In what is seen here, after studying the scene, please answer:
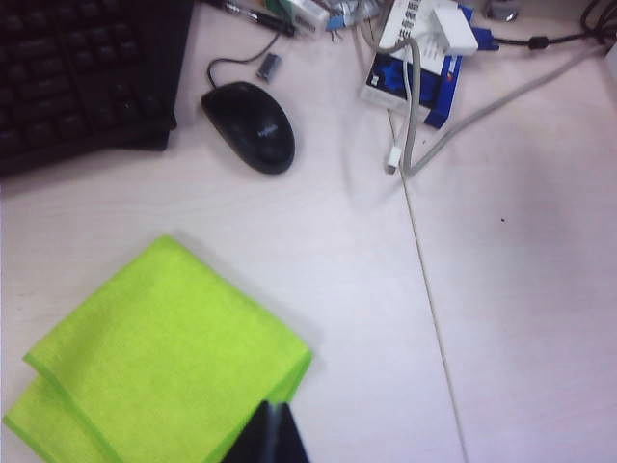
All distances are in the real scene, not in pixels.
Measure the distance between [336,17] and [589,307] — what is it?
0.412 metres

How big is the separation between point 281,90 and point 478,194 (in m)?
0.235

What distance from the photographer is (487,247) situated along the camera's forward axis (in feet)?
1.419

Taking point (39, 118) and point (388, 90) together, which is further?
point (388, 90)

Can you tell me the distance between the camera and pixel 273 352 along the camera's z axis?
13.18 inches

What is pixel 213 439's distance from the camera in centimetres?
30.6

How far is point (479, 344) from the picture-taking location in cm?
38.9

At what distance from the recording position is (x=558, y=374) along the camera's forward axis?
391 mm

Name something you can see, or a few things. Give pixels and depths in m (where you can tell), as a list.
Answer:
- black keyboard (82, 78): 0.374 m
- rag (159, 362): 0.322 m
- grey cable (483, 113)
- blue box (443, 95): 0.477 m
- worktop (521, 319): 0.407 m
- black mouse (249, 126): 0.399 m

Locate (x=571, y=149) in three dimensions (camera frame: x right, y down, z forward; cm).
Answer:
(29.4, -9.6, 50.9)

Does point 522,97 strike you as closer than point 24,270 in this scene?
No

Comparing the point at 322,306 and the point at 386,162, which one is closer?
the point at 322,306

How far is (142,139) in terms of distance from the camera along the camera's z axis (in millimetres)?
399

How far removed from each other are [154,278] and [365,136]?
0.255 m

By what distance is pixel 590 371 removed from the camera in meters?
0.398

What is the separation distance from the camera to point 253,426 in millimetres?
83

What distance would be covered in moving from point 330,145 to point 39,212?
0.881ft

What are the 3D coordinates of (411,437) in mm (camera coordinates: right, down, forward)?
(74, 161, 346)
